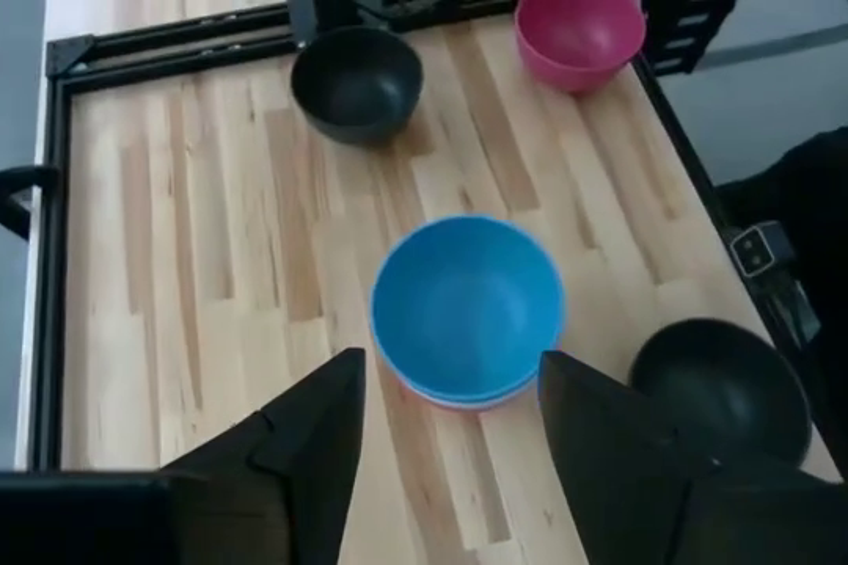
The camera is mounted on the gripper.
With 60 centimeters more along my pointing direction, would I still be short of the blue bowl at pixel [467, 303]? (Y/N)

N.

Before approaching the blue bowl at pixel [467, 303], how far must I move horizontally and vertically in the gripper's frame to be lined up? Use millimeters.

Right by 35 millimeters, down by 112 millimeters.

